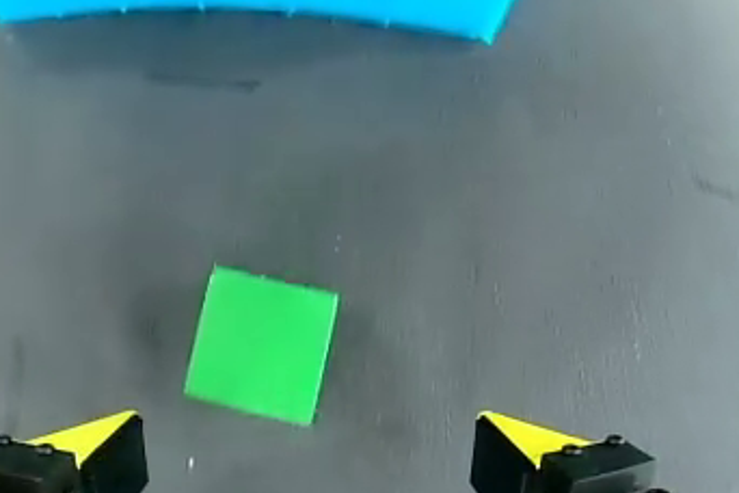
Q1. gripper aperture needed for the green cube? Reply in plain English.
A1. From the image, the width of the green cube is estimated at 2.9cm.

